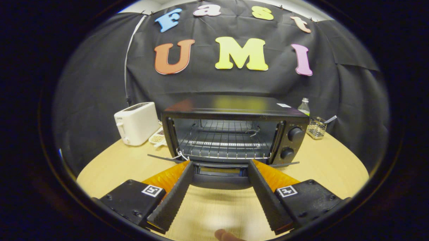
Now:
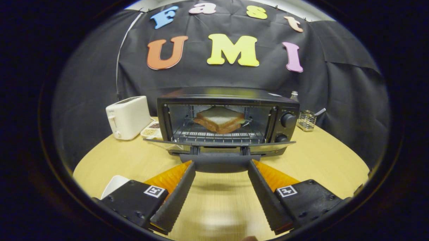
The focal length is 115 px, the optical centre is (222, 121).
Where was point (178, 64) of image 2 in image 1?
[186, 68]
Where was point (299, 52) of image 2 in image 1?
[309, 54]
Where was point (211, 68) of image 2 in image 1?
[219, 72]
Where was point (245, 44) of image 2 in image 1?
[253, 48]
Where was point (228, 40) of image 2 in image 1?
[236, 43]
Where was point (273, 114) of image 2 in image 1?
[280, 129]
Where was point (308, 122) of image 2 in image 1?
[318, 130]
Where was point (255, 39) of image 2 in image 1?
[263, 42]
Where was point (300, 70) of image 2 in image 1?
[310, 73]
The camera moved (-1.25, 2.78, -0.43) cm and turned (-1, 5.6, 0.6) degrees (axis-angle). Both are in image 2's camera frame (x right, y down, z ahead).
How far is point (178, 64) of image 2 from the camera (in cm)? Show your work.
In image 1: (186, 68)
Lens distortion: too large to triangulate
Estimated depth ≈ 61.5 cm
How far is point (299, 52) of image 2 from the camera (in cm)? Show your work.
In image 1: (309, 54)
Lens distortion: too large to triangulate
Estimated depth ≈ 60.4 cm
